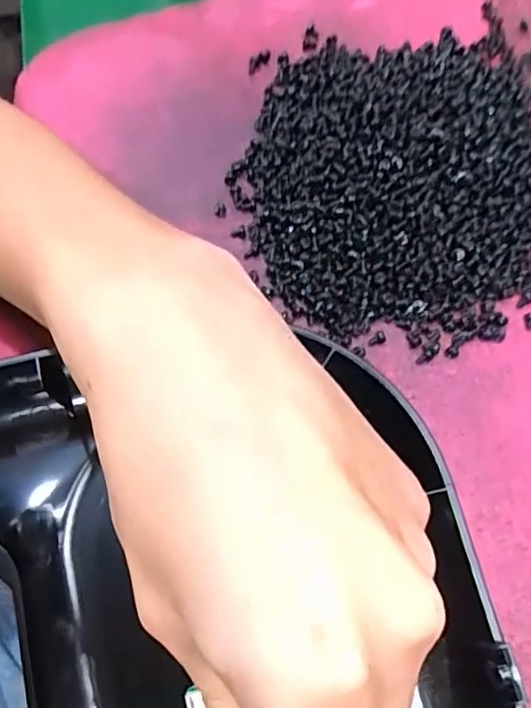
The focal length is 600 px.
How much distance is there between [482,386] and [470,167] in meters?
0.086

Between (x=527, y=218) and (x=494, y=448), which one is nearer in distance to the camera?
(x=494, y=448)

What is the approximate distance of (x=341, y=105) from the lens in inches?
10.38

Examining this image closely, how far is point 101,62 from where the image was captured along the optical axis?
0.292m

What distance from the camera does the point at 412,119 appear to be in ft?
0.831

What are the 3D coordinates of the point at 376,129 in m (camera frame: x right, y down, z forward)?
(0.043, -0.085, 0.253)

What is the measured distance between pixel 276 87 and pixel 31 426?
0.593ft

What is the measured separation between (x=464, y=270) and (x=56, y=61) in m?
0.206

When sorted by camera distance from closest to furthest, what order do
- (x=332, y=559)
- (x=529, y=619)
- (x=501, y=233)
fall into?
(x=332, y=559) < (x=529, y=619) < (x=501, y=233)

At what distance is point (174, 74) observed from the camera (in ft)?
0.947

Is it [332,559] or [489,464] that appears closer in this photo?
[332,559]

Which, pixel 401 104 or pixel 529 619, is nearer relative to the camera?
pixel 529 619

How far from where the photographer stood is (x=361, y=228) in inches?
9.72

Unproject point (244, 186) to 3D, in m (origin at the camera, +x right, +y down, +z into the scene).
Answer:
(-0.010, -0.068, 0.266)

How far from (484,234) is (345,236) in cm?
5.6

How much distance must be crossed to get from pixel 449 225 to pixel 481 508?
0.111 m

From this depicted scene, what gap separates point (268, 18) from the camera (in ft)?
0.961

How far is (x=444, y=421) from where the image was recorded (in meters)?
0.233

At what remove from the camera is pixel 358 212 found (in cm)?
24.8

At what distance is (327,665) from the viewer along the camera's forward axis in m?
0.101

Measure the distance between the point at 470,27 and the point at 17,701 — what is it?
44.3 centimetres

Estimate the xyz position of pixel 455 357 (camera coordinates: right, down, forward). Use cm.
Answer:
(7.4, 0.4, 24.2)

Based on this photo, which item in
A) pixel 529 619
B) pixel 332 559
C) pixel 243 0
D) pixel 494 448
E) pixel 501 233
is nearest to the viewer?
pixel 332 559
